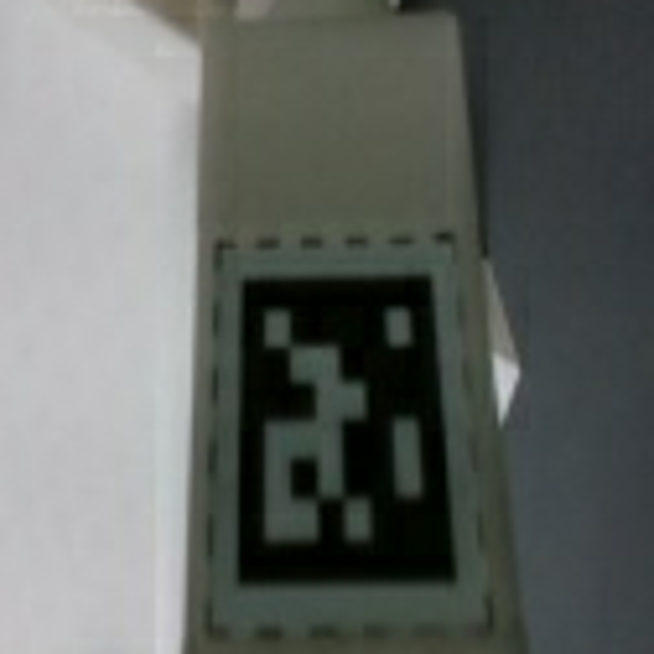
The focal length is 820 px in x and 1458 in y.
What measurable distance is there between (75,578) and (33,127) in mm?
73

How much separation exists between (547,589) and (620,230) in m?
0.061

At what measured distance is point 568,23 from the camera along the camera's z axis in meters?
0.188

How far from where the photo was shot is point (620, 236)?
0.664 feet

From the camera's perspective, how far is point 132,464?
21.1 cm

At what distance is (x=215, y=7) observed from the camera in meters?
0.168

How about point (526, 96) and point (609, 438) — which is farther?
point (609, 438)

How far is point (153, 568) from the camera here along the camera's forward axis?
0.220 metres

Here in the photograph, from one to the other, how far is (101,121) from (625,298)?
5.07 inches

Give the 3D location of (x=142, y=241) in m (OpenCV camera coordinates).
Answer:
(-0.044, -0.012, 0.194)

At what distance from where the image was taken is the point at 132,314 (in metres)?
0.200

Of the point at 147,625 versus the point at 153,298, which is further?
the point at 147,625

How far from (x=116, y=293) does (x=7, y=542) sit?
2.08 inches

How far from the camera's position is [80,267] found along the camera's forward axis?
0.195 meters

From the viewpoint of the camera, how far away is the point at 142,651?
0.744ft

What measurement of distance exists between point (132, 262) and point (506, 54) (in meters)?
0.091

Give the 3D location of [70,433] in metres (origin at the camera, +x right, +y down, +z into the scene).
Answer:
(-0.066, 0.015, 0.207)

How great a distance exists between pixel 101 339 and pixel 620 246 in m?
0.127

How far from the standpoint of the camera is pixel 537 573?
0.228m

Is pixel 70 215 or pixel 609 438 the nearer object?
pixel 70 215

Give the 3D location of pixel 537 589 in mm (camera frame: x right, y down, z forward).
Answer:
(58, 41, 230)
